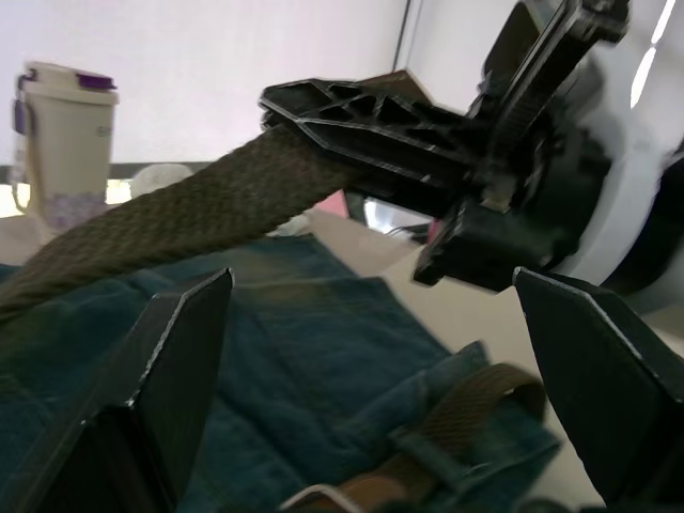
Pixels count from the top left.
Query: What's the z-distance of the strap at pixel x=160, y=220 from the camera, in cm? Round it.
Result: Looks like 12 cm.
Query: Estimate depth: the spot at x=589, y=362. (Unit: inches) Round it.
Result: Estimated at 3 in.
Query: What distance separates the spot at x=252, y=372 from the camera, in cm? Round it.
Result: 32 cm.
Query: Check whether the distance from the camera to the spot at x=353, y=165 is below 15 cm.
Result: Yes
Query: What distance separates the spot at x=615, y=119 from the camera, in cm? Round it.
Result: I'd say 12 cm.
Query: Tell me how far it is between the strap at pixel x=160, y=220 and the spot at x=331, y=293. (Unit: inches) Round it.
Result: That's roughly 14 in.
